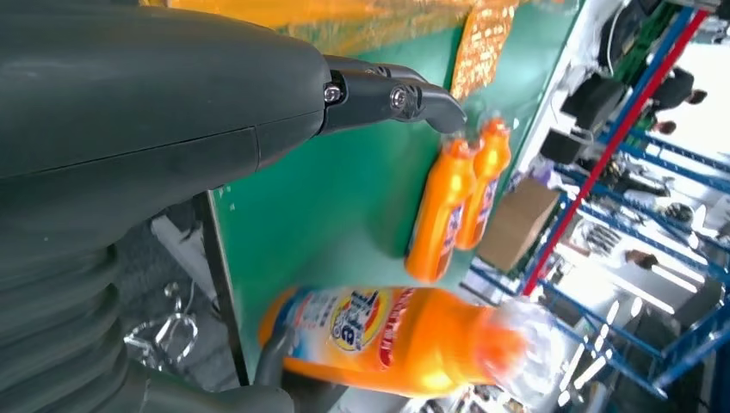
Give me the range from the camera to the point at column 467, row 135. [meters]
Roughly 0.53 metres
